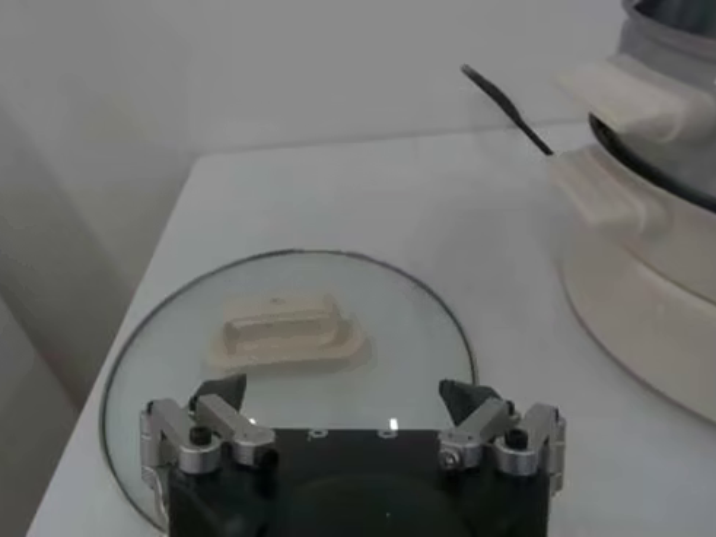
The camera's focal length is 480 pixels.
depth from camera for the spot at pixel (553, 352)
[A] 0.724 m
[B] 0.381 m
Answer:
B
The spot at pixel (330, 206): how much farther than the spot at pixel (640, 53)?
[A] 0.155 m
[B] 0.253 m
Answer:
B
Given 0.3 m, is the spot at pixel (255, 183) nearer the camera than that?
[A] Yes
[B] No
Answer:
B
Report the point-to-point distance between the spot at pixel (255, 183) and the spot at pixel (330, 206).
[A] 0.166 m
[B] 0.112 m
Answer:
B
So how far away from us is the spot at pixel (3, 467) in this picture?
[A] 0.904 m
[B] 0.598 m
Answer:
B
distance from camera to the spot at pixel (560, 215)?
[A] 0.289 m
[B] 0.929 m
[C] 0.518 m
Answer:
C
